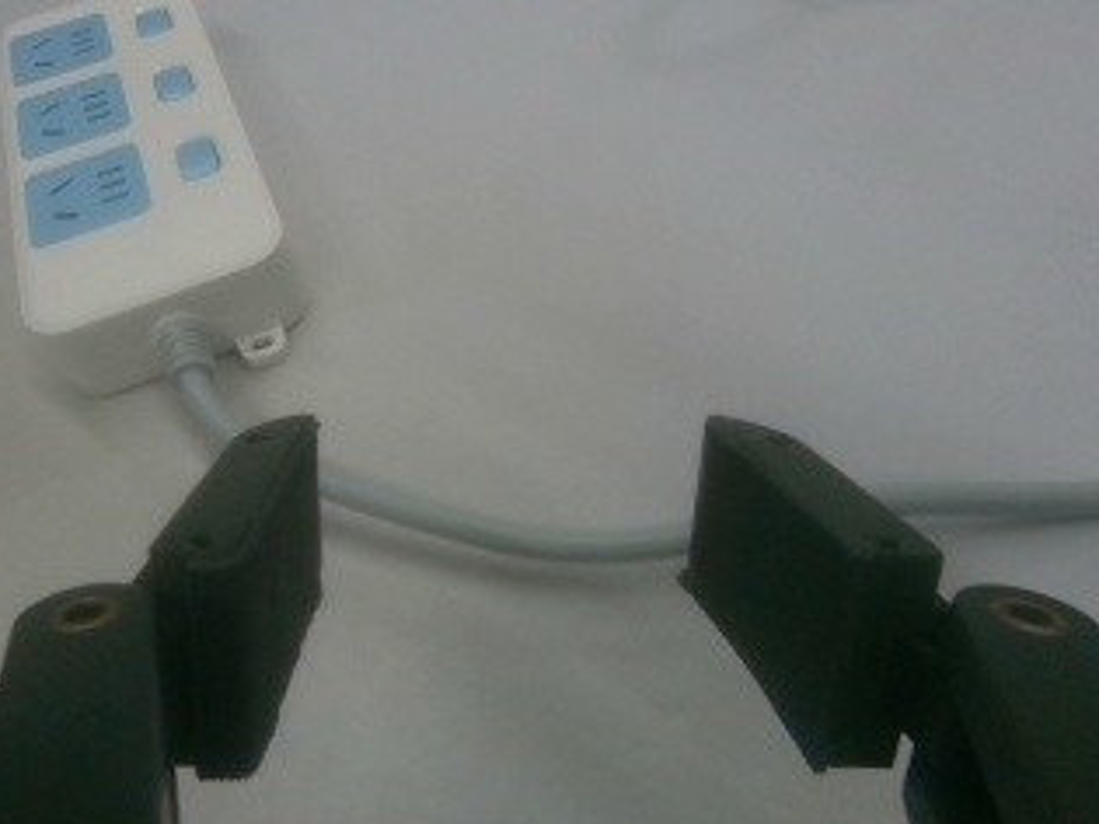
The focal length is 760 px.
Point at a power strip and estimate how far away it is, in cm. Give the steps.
Pixel: (148, 232)
Edge pixels: (14, 212), (258, 169)
Apparent size = sqrt((258 - 14)^2 + (212 - 169)^2) = 248 px
Physical size: about 7.1 cm
Distance from the camera = focal length * physical size / apparent size = 760 * 7.1 / 248 = 21.8 cm
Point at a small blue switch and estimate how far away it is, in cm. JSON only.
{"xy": [200, 158], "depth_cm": 21.8}
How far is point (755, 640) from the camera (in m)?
0.085
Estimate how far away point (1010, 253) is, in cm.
20.7
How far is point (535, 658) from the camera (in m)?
0.161
